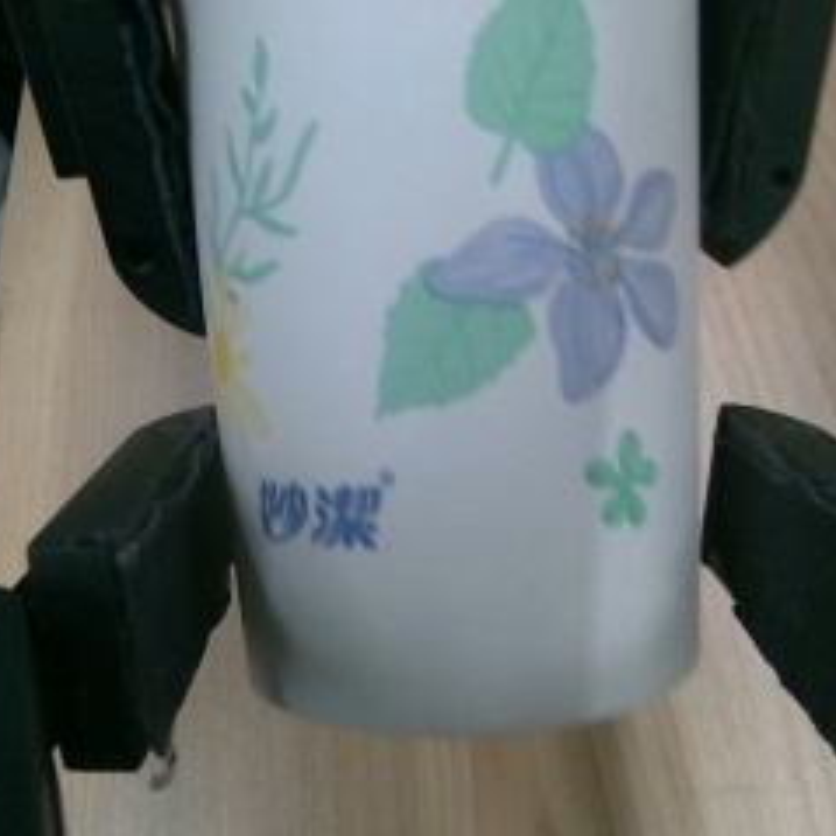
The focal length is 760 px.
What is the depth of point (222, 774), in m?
0.15
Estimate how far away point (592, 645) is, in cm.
6.9
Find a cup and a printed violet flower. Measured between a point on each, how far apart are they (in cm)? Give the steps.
Cup: at (449, 141), depth: about 6.0 cm
Printed violet flower: at (606, 271), depth: about 6.5 cm
Gap across the image: about 1.7 cm
Depth gap = 6.5 - 6.0 = 0.5 cm
Total distance = sqrt(gap across the image^2 + depth gap^2) = sqrt(1.7^2 + 0.5^2) = 1.8 cm
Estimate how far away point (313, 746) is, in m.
0.15
